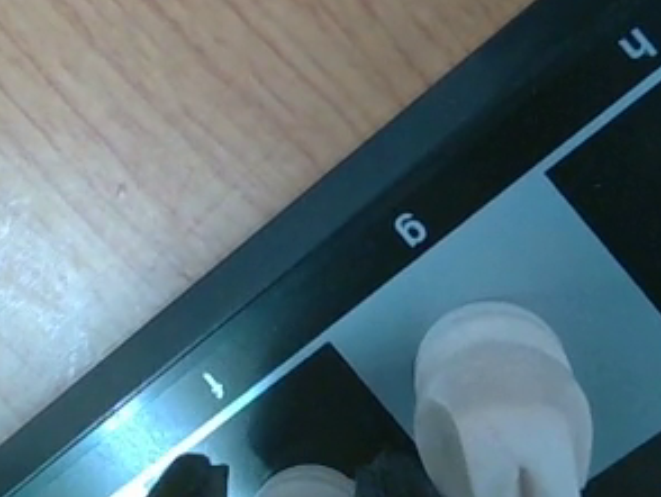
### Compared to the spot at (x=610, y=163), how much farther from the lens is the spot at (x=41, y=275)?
1.2 inches.

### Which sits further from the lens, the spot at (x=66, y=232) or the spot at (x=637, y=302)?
The spot at (x=66, y=232).

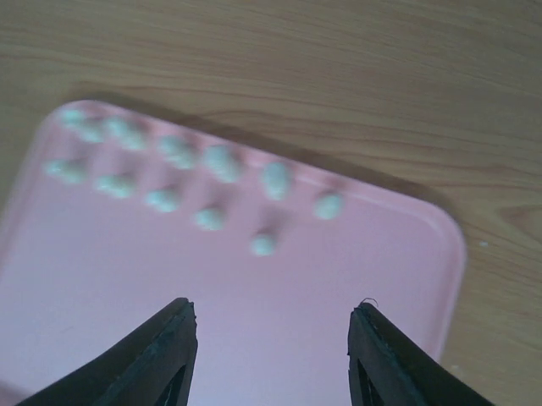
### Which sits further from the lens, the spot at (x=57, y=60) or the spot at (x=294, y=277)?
The spot at (x=57, y=60).

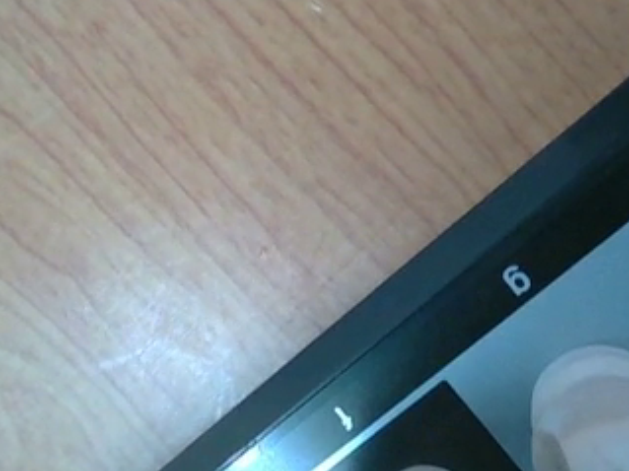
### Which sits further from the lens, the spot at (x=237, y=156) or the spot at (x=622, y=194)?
The spot at (x=237, y=156).

